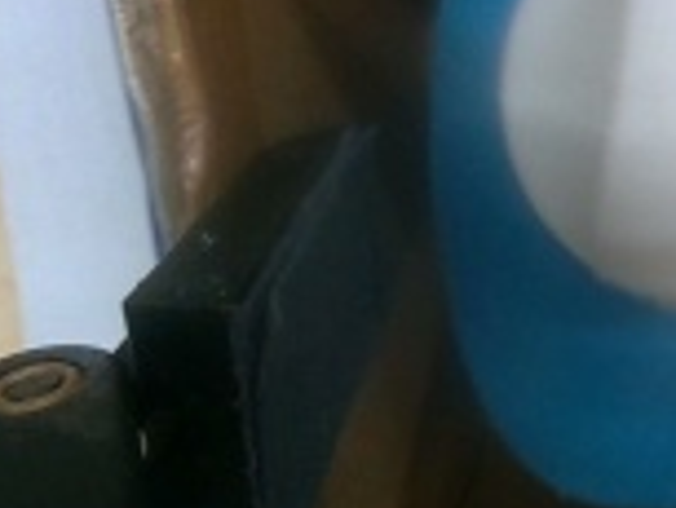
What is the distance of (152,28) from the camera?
0.110 metres

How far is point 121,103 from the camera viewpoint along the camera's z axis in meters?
0.293

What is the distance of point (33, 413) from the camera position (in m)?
0.073

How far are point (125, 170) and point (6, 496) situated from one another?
23.7 centimetres

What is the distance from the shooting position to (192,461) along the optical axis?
77 mm

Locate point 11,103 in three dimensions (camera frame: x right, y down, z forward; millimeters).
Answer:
(-92, -45, 304)

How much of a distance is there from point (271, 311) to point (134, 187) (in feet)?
0.747

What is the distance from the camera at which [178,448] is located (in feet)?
0.252

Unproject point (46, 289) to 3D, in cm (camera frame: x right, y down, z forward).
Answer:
(-8.3, 0.9, 31.2)

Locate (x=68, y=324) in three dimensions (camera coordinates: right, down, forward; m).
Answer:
(-0.077, 0.020, 0.312)

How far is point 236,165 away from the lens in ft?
0.330

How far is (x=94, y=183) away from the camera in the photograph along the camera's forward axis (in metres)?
0.300

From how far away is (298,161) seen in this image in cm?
9.7

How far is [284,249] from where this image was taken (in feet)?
0.266
